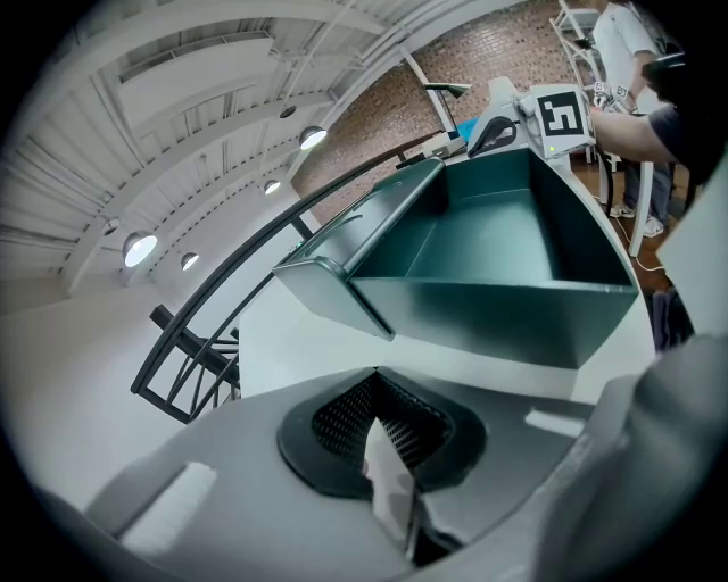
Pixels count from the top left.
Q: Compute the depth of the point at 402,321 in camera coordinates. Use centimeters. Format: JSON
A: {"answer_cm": 12.3}
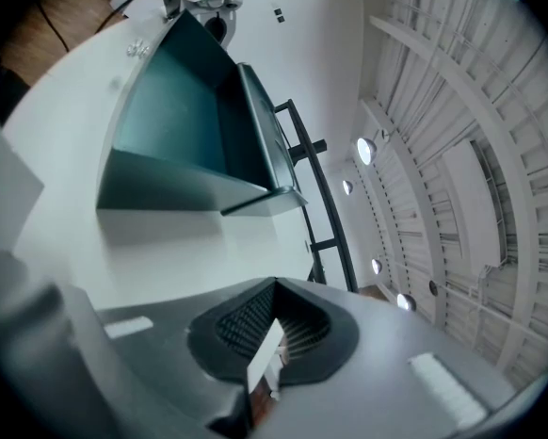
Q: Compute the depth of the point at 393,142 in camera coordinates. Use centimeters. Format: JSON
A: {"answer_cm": 180.6}
